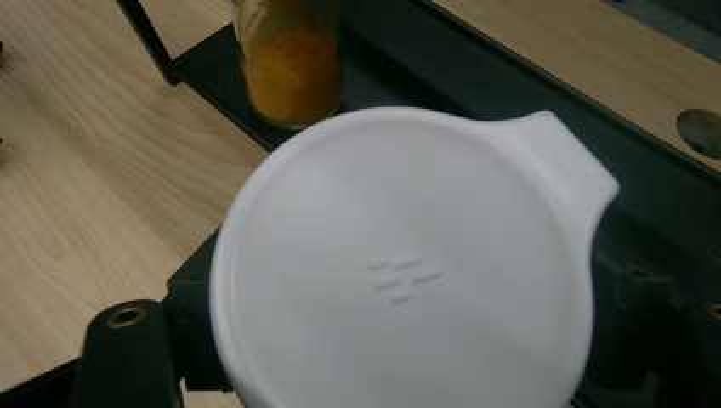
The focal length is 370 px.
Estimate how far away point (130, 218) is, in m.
0.24
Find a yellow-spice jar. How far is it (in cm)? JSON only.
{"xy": [286, 29], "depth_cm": 18.3}
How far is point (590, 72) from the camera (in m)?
0.32
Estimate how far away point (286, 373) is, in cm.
6.1
